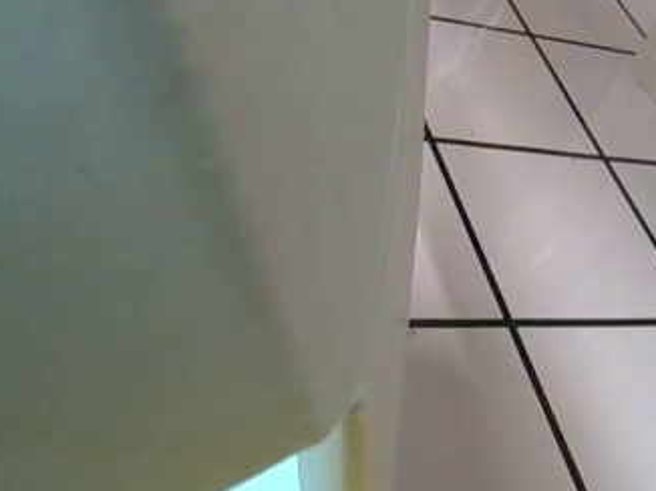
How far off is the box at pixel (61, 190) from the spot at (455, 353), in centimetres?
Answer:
~24.3 centimetres
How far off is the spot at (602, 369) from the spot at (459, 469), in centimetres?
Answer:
~8.4 centimetres
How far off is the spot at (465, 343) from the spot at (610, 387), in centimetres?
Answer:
~5.9 centimetres
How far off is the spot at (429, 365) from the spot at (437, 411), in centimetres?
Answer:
~1.8 centimetres
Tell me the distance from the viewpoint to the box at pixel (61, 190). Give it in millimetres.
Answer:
I'd estimate 45 millimetres.
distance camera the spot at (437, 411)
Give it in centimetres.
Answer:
It's about 25.7 centimetres away.
